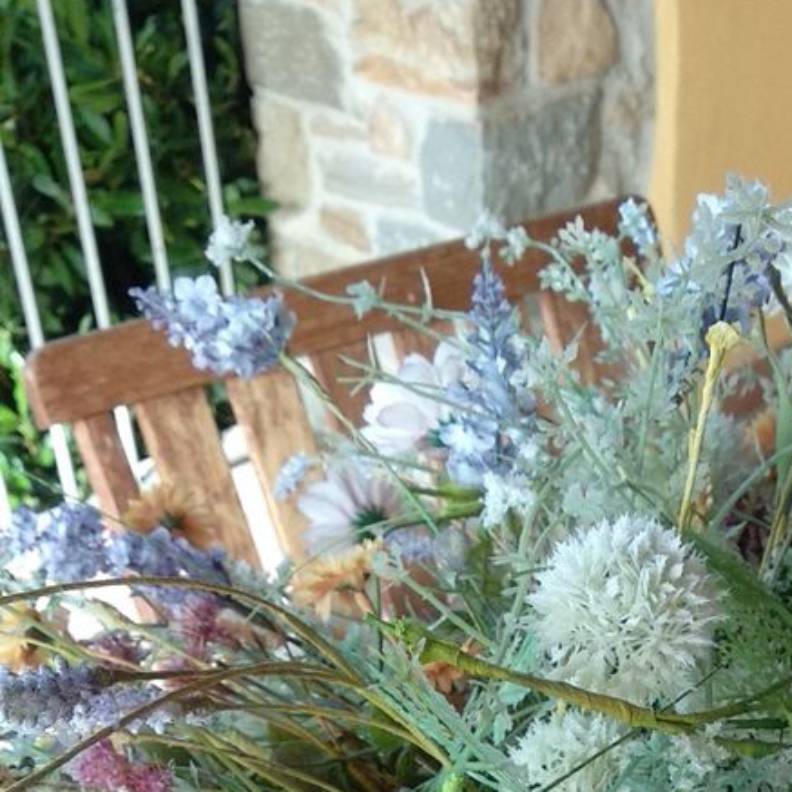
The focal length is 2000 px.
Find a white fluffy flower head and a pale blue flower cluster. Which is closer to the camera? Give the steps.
White fluffy flower head: at (626, 611), depth: about 57.7 cm
Pale blue flower cluster: at (488, 390), depth: about 70.0 cm
Compare the depths: 57.7 < 70.0
Answer: white fluffy flower head
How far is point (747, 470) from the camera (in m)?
0.760
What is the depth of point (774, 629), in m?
0.645
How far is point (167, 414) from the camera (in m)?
1.002
